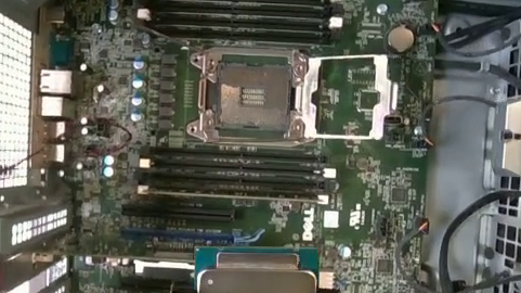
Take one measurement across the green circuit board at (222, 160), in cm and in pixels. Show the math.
Actual size ≈ 28.8 cm
Opposite edges: (70, 159), (426, 163)
Size in the image = √((426 - 70)² + (163 - 159)²) = 356 px
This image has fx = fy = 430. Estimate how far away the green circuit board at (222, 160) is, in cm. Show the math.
Depth = focal length · actual size / size in the image = 430 · 28.8 / 356 = 34.8 cm
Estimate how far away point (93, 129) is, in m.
0.347
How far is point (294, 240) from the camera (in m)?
0.349
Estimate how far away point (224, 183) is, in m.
0.344
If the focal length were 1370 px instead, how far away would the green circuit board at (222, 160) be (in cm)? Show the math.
Depth = focal length · actual size / size in the image = 1370 · 28.8 / 356 = 110.8 cm
